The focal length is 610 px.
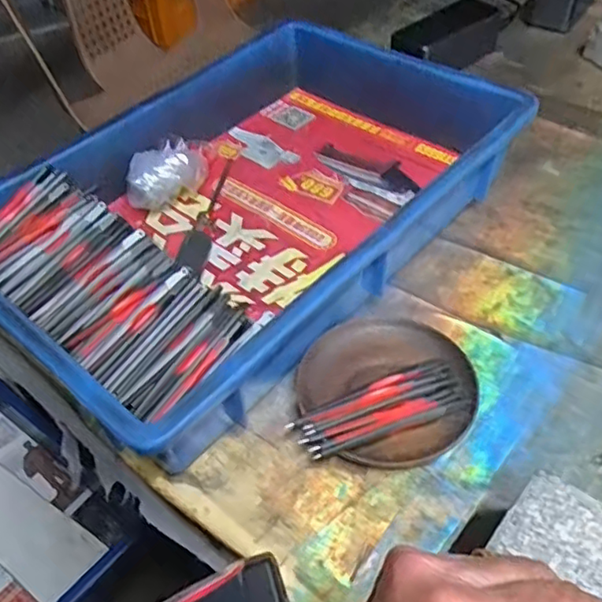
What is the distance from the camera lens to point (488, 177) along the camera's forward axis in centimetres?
51.8

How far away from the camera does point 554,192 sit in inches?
21.62

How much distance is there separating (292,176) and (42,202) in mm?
223

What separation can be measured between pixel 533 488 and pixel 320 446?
0.123 meters

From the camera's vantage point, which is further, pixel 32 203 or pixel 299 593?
pixel 32 203

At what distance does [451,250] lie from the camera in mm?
522

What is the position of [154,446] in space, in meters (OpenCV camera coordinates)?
(-0.077, 0.076, 0.316)

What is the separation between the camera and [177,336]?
0.403 m

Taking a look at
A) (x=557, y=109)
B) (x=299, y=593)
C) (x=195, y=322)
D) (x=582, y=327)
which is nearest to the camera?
(x=299, y=593)

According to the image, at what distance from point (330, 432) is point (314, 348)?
0.213 feet

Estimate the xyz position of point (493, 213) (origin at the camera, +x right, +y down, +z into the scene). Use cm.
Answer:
(16.8, -7.7, 54.0)

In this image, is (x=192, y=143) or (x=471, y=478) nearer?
(x=471, y=478)

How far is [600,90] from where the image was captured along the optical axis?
0.657 meters

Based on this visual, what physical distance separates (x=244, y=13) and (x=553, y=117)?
5.342ft

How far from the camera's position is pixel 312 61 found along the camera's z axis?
2.155 ft

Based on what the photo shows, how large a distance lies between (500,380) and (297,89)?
0.410 meters

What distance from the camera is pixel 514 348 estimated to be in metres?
0.435

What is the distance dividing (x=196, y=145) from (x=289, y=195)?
0.115 metres

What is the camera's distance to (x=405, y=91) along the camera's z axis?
0.592 metres

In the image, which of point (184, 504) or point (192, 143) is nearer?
point (184, 504)

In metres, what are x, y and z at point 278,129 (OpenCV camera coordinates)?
(-0.024, -0.178, 0.629)

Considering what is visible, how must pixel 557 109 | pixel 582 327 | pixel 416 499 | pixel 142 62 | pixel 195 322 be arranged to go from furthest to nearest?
pixel 142 62 → pixel 557 109 → pixel 582 327 → pixel 195 322 → pixel 416 499

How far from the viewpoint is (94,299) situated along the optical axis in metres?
0.419
